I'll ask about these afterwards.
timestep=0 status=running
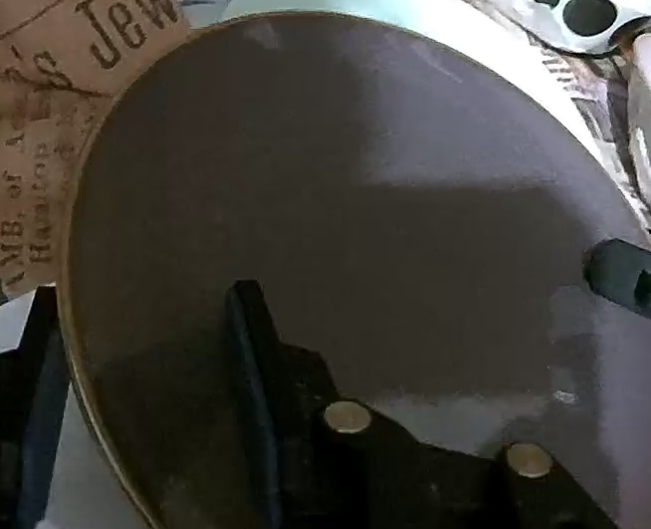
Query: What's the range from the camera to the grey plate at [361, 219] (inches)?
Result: 7
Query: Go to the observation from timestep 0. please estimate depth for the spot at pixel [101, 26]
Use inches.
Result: 7
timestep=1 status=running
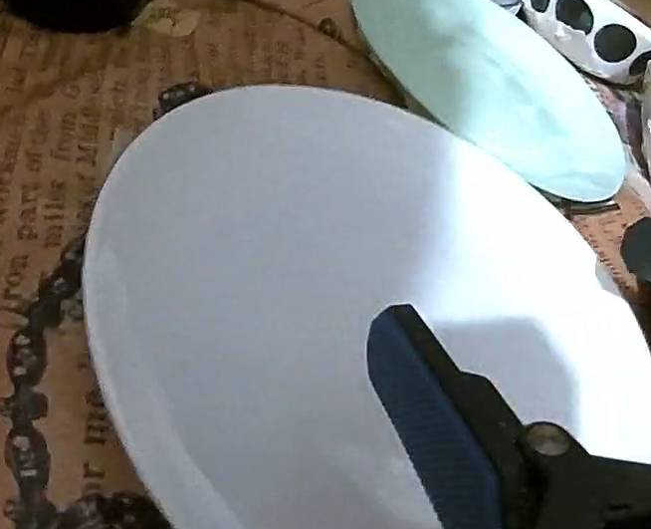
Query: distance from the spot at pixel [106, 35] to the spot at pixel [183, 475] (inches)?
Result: 8
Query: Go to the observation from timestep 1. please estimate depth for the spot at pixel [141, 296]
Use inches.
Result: 5
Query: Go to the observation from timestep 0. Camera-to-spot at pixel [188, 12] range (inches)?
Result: 9
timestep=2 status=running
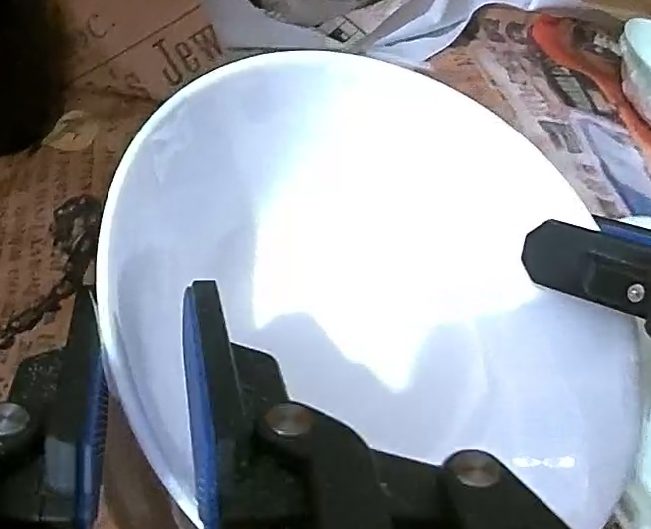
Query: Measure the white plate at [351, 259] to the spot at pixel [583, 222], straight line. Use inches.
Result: 3
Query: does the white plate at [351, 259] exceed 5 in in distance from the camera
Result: yes
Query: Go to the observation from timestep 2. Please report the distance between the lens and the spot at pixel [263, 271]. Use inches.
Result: 7
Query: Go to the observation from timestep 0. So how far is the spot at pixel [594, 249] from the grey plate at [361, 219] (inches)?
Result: 4
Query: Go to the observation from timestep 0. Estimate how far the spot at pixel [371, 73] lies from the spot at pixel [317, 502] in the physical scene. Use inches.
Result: 6
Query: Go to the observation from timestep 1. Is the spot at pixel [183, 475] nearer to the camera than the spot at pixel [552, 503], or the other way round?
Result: spot at pixel [552, 503]
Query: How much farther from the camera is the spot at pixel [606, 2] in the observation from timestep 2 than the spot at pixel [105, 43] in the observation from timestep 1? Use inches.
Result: 12
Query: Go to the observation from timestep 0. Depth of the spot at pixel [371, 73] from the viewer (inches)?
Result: 8
